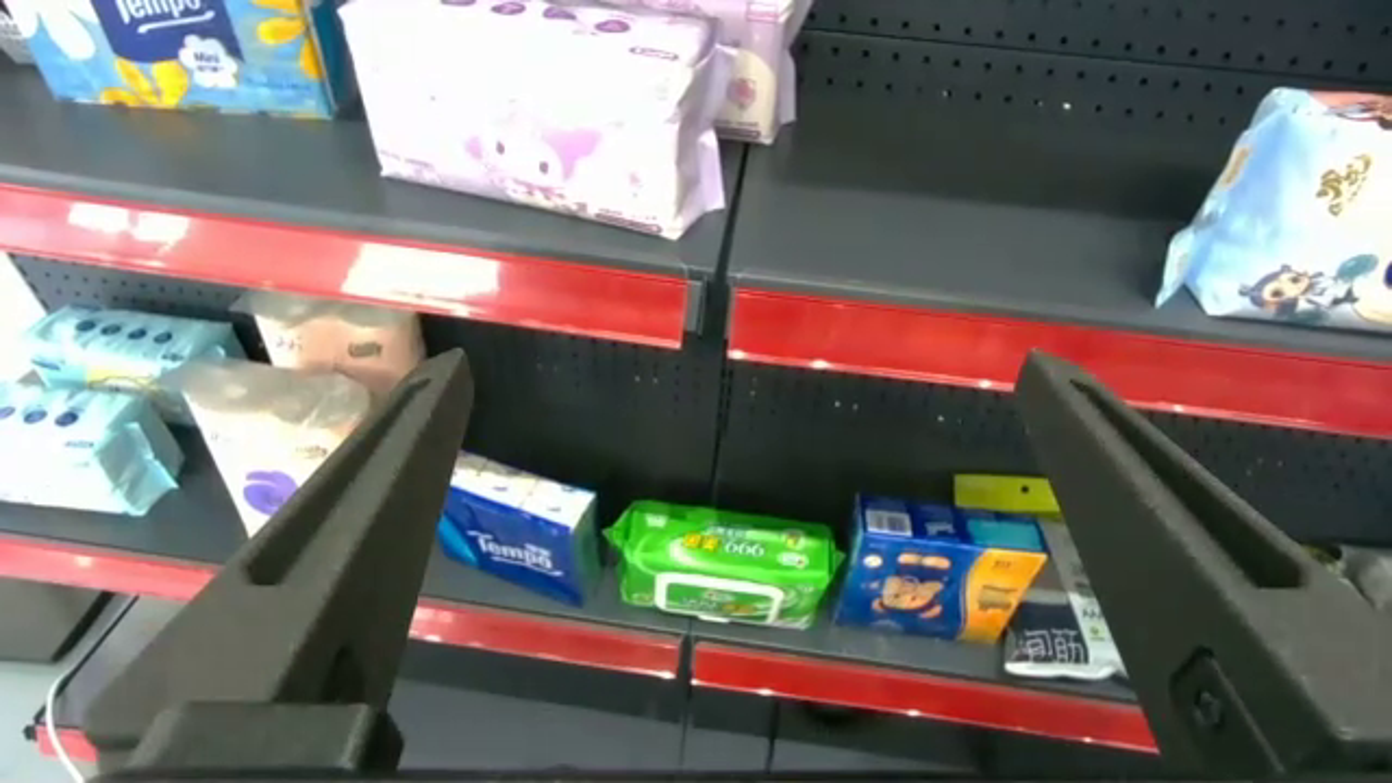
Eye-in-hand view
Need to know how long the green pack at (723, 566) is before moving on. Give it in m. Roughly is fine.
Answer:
~0.18 m
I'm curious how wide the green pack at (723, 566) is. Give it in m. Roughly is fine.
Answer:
~0.10 m
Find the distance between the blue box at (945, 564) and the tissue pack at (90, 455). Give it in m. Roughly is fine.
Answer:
~0.79 m
